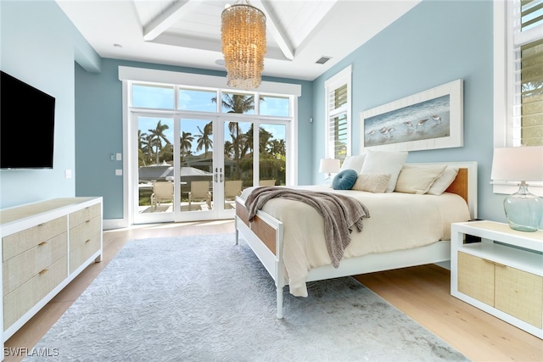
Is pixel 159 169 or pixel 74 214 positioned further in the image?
pixel 159 169

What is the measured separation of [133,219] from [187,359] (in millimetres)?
3876

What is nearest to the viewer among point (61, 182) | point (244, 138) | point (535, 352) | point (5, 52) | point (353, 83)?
point (535, 352)

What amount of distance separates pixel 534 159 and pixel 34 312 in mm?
3462

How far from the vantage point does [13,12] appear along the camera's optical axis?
215cm

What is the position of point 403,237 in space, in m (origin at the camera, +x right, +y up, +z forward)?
(1.07, -0.46, 2.04)

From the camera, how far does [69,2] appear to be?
2896 mm

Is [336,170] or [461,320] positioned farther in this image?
[336,170]

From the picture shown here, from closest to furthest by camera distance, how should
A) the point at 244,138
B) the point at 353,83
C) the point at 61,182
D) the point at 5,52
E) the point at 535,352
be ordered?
the point at 535,352, the point at 5,52, the point at 61,182, the point at 353,83, the point at 244,138

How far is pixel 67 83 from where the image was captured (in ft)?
10.1

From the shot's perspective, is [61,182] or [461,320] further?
[61,182]

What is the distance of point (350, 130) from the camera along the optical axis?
168 inches

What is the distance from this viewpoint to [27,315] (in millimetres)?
1587

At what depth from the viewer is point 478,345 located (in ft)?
4.83

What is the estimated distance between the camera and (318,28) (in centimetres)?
342

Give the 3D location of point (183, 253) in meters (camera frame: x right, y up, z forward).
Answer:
(-1.06, -0.88, 3.04)

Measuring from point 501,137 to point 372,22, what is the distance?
218 cm

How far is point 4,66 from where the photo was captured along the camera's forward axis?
2049 millimetres

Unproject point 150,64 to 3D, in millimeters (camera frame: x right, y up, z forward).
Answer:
(-2172, 2088, 4527)

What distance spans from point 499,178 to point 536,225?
1.36 ft

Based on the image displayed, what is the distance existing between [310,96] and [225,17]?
3197 mm

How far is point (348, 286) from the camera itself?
2.21 metres

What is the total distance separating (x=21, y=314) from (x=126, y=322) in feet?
1.93
